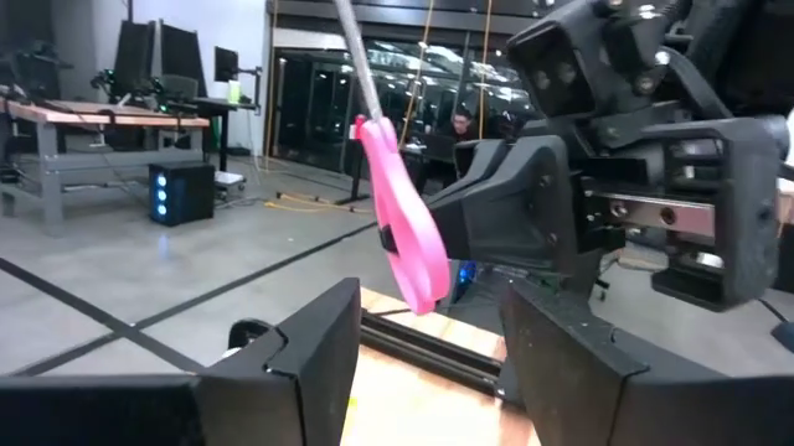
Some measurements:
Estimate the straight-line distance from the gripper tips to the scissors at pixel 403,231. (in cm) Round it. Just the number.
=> 4
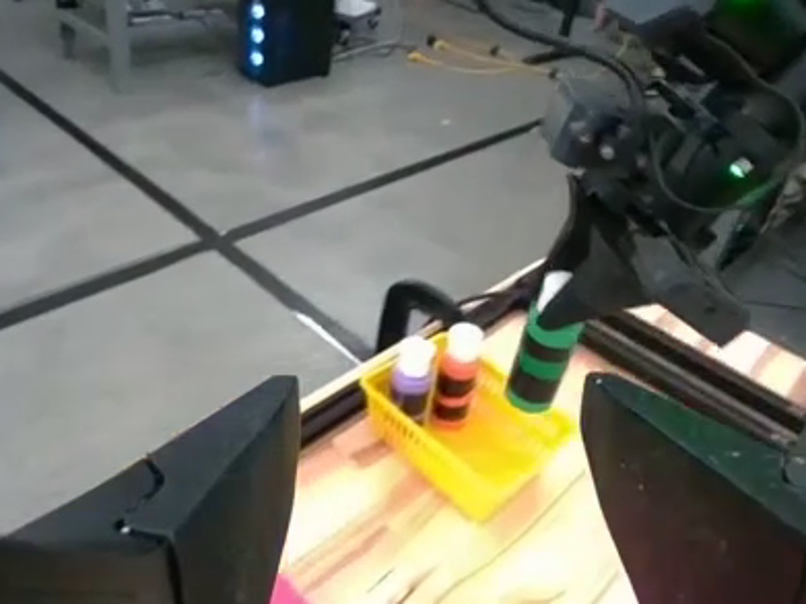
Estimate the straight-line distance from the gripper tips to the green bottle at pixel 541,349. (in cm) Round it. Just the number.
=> 32
